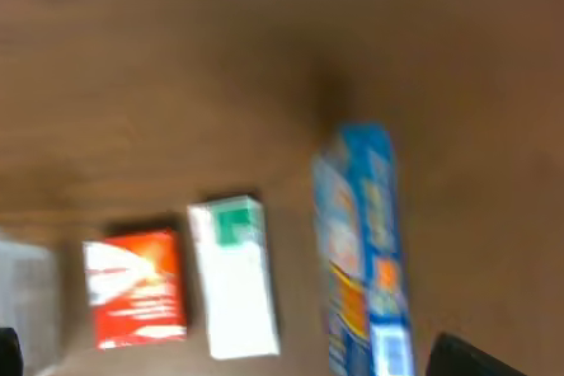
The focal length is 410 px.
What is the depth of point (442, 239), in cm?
33.7
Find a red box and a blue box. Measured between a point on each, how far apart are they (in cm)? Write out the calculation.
Red box: at (132, 262), depth: about 32.4 cm
Blue box: at (352, 167), depth: about 25.2 cm
Gap across the image: about 16.4 cm
Depth gap = 32.4 - 25.2 = 7.2 cm
Straight-line distance = sqrt(gap across the image^2 + depth gap^2) = sqrt(16.4^2 + 7.2^2) = 17.9 cm
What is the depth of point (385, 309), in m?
0.237
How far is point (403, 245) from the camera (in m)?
0.340
